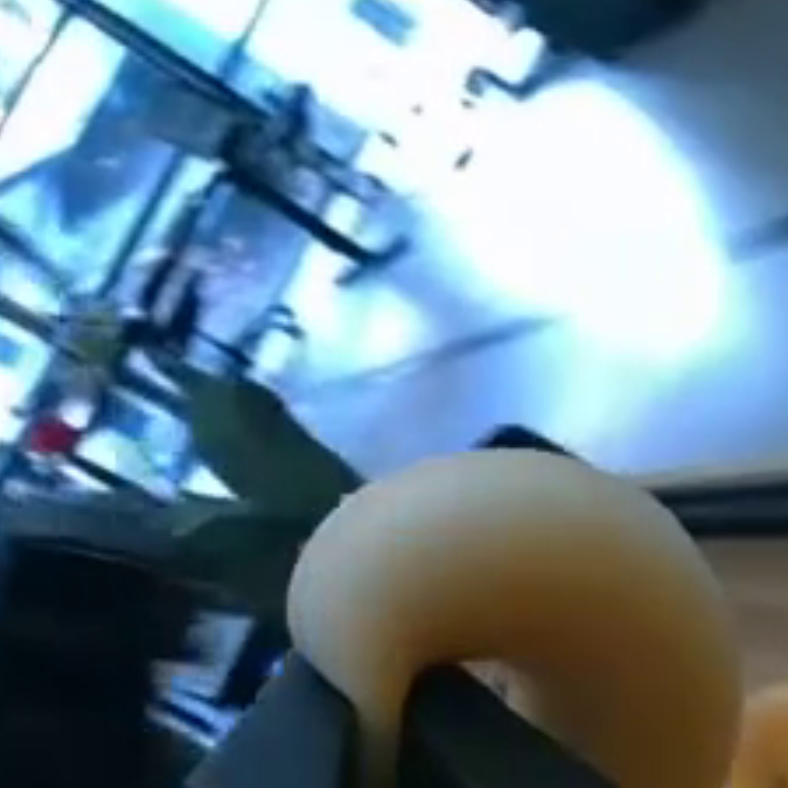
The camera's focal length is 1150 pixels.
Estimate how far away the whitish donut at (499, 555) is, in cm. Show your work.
Real size ≈ 3.5 cm
Edges: (323, 672), (726, 623)
Size in pixels = √((726 − 323)² + (672 − 623)²) = 406 px
Depth = focal length × real size / size in pixels = 1150 × 3.5 / 406 = 9.9 cm
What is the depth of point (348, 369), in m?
4.472
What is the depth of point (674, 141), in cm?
288.8
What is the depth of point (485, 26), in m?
4.335
